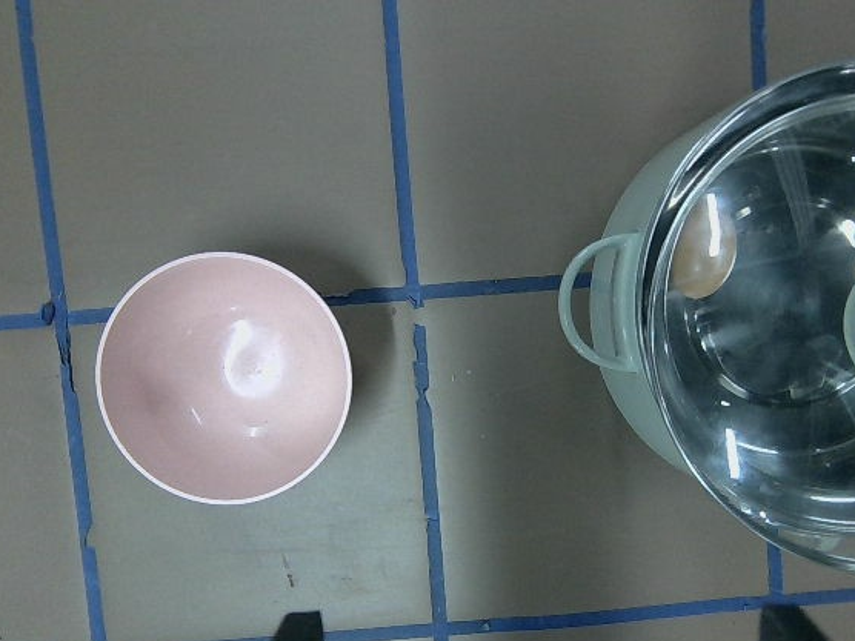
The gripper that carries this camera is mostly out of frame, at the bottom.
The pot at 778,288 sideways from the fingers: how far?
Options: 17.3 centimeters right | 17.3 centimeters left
17.3 centimeters right
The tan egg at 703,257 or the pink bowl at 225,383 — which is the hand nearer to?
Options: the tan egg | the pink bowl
the tan egg
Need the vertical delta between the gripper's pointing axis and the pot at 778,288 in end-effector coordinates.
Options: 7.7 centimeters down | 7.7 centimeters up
7.7 centimeters up
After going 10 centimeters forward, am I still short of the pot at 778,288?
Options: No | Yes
Yes
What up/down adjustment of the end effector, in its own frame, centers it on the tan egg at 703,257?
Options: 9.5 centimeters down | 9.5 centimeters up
9.5 centimeters up
